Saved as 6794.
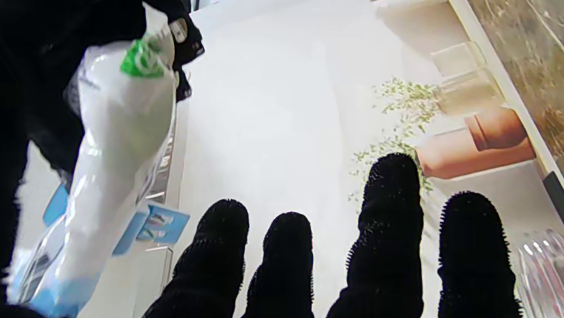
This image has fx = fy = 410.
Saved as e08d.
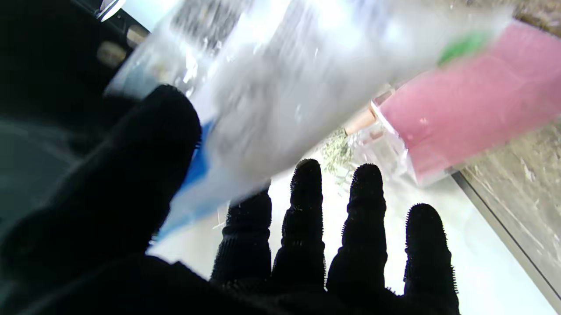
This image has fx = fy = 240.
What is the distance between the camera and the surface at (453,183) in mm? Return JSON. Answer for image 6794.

{"result_mm": 659}

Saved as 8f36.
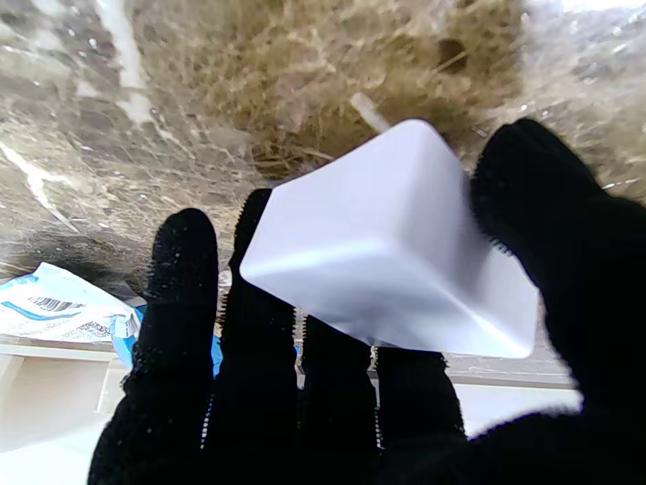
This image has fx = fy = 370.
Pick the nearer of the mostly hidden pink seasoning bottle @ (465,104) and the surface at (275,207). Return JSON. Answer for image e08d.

{"result": "mostly hidden pink seasoning bottle @ (465,104)"}

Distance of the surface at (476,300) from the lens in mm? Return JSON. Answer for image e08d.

{"result_mm": 425}

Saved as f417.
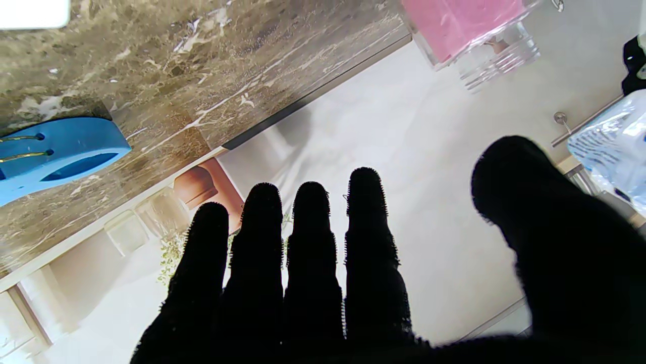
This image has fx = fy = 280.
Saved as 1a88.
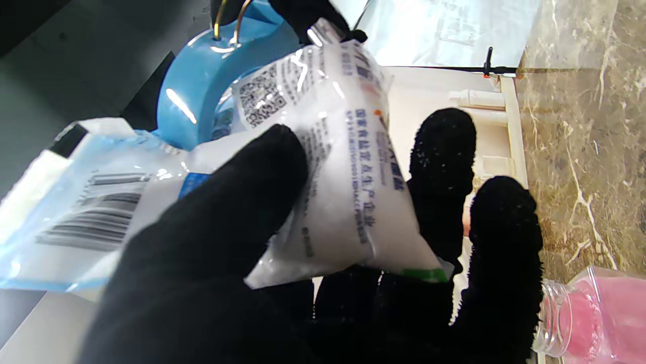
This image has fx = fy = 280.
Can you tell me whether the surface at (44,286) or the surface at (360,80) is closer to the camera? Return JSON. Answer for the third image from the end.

{"result": "surface at (360,80)"}

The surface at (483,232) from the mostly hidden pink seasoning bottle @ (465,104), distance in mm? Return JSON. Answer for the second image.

{"result_mm": 441}

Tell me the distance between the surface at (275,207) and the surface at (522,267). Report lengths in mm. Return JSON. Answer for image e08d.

{"result_mm": 562}

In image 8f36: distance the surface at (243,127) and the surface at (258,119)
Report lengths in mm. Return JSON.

{"result_mm": 6}

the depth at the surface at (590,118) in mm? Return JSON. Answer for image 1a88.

{"result_mm": 376}

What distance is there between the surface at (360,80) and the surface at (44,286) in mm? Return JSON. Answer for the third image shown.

{"result_mm": 185}

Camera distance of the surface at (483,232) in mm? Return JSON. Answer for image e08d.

{"result_mm": 456}

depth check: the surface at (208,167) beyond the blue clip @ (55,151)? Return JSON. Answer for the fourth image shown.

{"result": true}

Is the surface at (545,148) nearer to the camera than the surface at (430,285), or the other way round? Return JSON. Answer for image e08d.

{"result": "surface at (430,285)"}

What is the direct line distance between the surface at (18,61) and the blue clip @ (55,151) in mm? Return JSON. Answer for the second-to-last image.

{"result_mm": 63}

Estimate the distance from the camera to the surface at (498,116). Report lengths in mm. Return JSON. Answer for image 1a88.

{"result_mm": 805}

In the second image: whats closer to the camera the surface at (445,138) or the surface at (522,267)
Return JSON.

{"result": "surface at (445,138)"}

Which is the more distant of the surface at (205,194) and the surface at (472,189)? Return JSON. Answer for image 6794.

{"result": "surface at (205,194)"}

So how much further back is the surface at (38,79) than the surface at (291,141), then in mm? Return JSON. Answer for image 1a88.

{"result_mm": 1665}

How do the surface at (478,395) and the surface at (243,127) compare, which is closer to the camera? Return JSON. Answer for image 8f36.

{"result": "surface at (243,127)"}

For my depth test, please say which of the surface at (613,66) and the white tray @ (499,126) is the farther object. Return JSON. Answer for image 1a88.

{"result": "white tray @ (499,126)"}

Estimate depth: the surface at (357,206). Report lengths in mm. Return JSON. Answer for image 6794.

{"result_mm": 704}

